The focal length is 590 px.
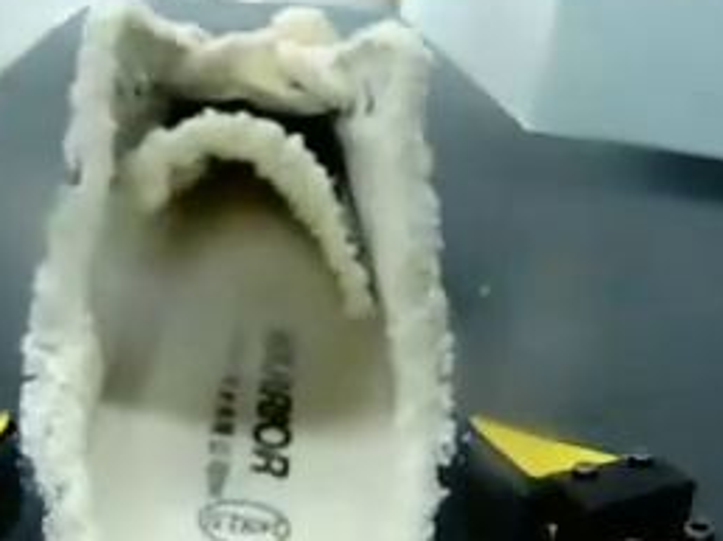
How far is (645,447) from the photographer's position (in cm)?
17.3

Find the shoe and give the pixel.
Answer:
(245, 259)

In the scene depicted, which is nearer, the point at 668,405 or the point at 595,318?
the point at 668,405

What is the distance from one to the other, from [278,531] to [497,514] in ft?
0.123

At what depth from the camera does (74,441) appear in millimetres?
87

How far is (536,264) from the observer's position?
0.255 m

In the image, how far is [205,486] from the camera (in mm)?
103

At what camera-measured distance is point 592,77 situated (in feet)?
1.243

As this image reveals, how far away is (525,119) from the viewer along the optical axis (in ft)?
1.304

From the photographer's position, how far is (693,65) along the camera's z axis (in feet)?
1.263

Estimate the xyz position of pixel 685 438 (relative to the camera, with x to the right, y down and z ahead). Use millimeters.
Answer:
(114, 58, 177)

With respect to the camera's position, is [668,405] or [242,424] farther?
[668,405]

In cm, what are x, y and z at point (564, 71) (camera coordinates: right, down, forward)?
(14.3, -13.1, 37.4)

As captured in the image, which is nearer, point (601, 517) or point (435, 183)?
point (601, 517)

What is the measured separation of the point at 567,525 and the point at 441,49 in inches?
21.44

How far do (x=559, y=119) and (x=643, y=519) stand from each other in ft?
1.190

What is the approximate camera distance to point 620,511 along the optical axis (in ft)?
0.240

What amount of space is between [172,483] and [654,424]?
0.158 m
